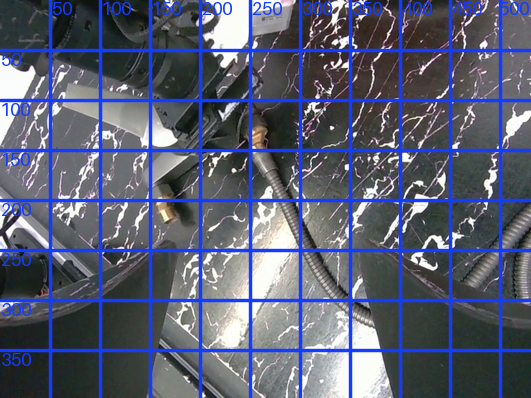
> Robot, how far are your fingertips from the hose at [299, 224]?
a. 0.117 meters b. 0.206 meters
b.
